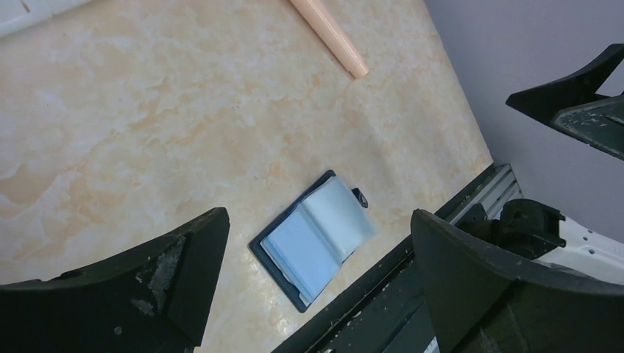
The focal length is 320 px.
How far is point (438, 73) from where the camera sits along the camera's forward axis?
0.685 metres

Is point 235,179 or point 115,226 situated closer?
point 115,226

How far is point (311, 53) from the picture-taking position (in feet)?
1.557

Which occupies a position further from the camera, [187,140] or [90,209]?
[187,140]

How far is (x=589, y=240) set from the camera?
0.456 meters

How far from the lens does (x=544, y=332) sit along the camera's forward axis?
0.061m

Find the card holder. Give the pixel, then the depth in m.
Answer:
[316,235], 0.390 m

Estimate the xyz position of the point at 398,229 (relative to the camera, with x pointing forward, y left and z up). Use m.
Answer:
(0.494, -0.126, -0.083)

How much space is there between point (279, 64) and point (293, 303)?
0.307m

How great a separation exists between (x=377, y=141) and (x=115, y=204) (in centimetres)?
36.9

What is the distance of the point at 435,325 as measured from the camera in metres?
0.116

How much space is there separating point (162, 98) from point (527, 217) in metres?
0.520

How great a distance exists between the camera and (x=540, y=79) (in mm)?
669

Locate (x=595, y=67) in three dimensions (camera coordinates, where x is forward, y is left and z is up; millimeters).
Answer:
(333, -295, 116)

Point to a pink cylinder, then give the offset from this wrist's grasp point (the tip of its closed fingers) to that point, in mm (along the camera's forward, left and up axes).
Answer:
[327,37], offset (325, -16, 227)

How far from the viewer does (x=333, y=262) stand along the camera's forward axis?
39.8 cm

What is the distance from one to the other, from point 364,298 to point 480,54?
2.053 feet

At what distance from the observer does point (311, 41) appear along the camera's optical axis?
1.575 ft

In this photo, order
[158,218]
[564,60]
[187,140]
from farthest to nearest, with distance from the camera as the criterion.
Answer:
1. [564,60]
2. [187,140]
3. [158,218]
